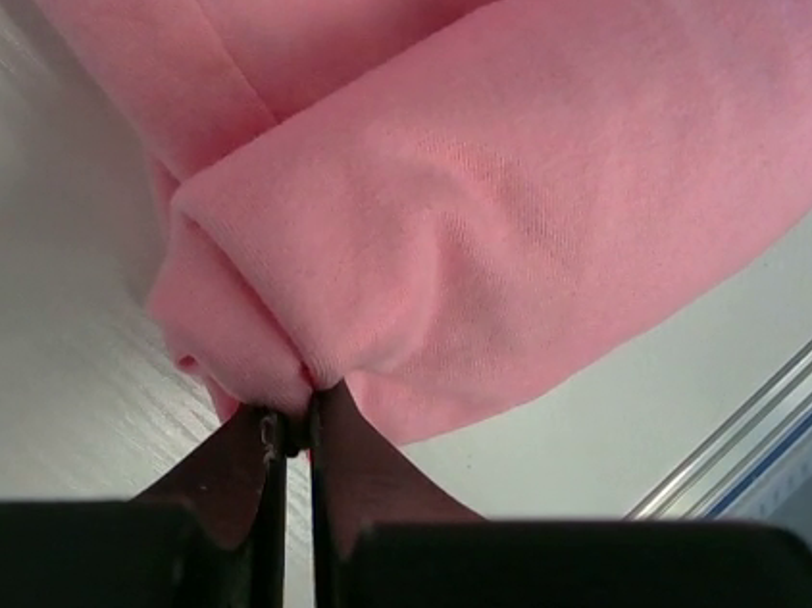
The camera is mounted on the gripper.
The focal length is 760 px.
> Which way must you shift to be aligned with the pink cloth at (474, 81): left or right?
right
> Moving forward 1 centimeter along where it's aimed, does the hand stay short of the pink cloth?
yes
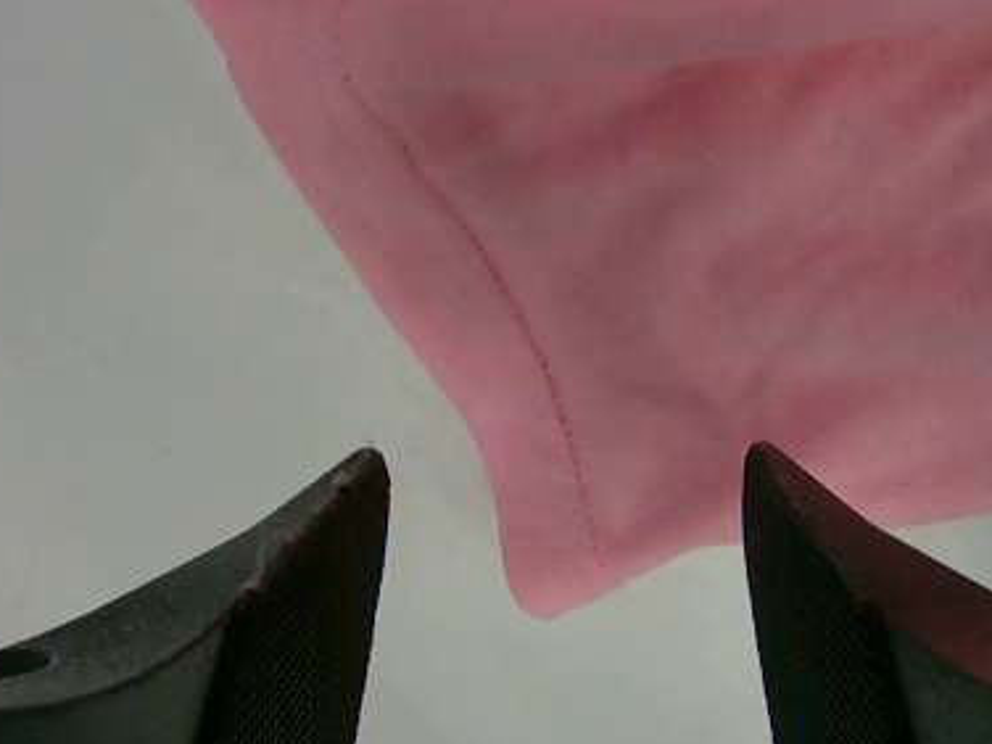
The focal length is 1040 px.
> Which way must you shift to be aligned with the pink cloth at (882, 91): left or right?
right
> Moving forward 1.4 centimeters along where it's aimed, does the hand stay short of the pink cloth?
yes
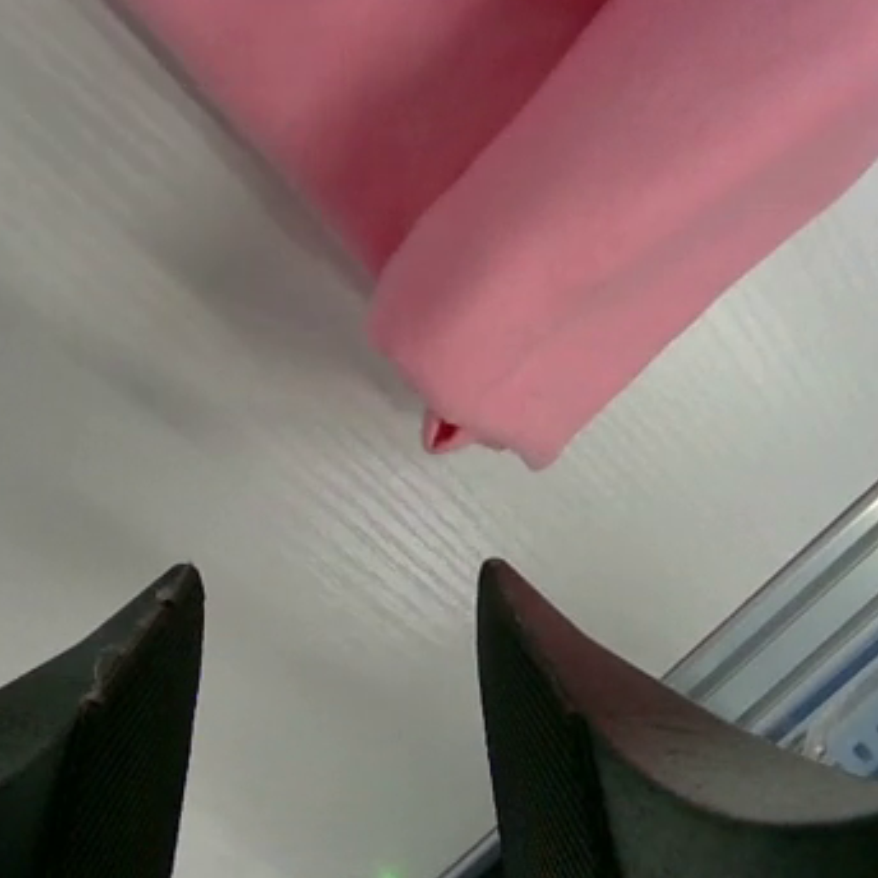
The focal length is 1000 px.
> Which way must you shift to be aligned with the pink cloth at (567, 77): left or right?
right
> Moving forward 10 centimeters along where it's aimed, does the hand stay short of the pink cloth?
no
